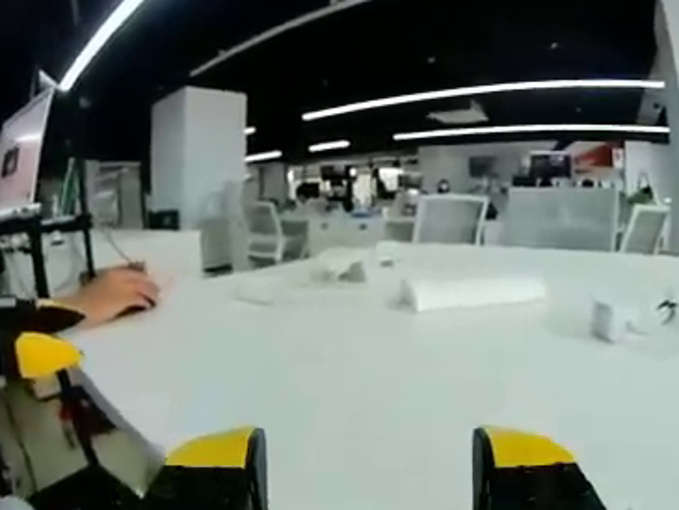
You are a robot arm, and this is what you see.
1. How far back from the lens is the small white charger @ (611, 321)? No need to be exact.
About 14 inches.
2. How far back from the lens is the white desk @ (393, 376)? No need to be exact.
About 13 inches.
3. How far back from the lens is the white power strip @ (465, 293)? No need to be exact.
About 20 inches.
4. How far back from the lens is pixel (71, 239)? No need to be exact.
About 67 inches.
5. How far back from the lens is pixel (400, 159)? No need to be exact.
About 189 inches.
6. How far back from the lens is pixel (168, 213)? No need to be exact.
About 180 inches.
